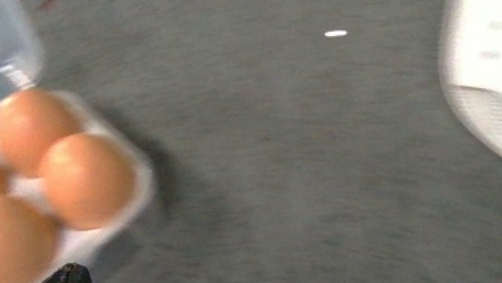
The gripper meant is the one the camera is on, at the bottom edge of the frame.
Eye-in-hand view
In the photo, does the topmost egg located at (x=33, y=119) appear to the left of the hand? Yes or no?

Yes.

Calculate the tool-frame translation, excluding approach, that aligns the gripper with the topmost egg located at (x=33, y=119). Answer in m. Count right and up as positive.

[-0.122, -0.055]

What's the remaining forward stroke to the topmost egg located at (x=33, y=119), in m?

0.171

